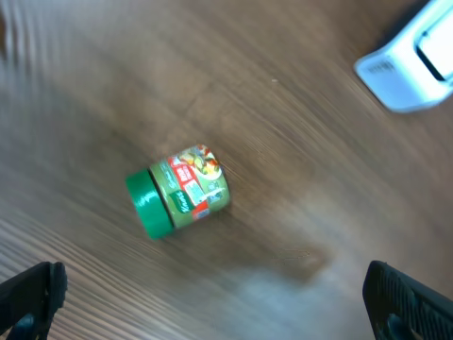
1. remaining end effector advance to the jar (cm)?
16.0
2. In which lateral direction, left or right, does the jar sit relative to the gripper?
left
